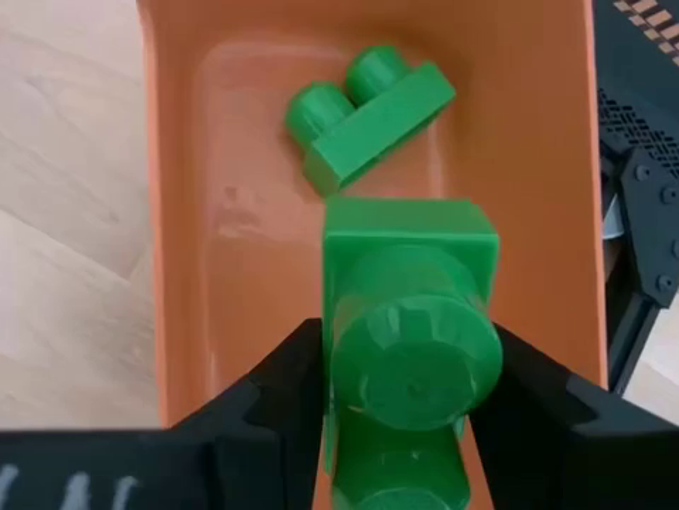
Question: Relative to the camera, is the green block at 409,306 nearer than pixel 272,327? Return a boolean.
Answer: True

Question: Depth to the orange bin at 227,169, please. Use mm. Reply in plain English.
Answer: The distance from the camera to the orange bin at 227,169 is 185 mm.

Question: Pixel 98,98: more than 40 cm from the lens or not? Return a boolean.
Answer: False

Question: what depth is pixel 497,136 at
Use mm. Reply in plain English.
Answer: From the lens, pixel 497,136 is about 169 mm away.

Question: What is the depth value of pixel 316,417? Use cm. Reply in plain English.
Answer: Pixel 316,417 lies at roughly 8 cm from the camera.

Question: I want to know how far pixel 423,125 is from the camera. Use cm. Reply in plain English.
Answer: Along the camera's viewing axis, pixel 423,125 is 19 cm out.

